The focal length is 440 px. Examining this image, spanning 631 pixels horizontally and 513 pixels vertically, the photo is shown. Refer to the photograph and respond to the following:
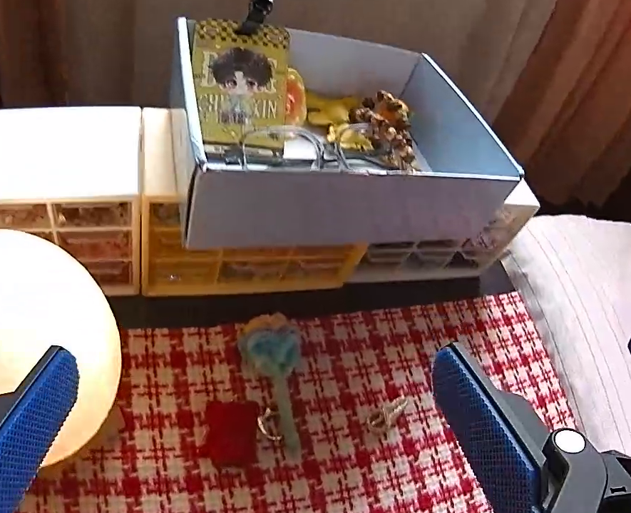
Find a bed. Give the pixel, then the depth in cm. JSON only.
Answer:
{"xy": [610, 301], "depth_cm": 57.2}

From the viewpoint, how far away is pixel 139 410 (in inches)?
10.86

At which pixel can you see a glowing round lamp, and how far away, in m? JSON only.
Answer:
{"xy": [4, 329], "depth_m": 0.135}

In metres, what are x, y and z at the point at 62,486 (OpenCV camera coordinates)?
(-0.158, 0.156, 0.223)

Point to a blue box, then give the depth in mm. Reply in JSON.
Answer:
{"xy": [346, 157], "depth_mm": 317}

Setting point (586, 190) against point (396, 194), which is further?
point (586, 190)

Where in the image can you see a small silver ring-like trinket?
(386, 415)

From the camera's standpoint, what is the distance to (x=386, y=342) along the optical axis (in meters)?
0.38

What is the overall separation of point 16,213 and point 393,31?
93.4 cm

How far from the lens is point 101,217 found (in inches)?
10.28

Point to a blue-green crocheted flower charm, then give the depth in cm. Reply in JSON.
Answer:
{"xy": [269, 354], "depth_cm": 29.7}

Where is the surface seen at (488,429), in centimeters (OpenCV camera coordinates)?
(3.9, 3.8, 8.6)

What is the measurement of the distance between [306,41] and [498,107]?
0.98 m

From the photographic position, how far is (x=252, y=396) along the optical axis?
1.020ft

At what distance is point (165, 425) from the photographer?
0.28m

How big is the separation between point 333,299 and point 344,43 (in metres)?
0.22

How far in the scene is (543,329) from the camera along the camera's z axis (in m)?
0.50

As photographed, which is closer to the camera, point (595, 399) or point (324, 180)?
point (324, 180)

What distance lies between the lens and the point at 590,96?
1149 millimetres

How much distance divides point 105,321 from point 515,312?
415 millimetres

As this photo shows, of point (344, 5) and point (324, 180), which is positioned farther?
point (344, 5)

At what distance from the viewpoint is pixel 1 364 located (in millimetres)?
131
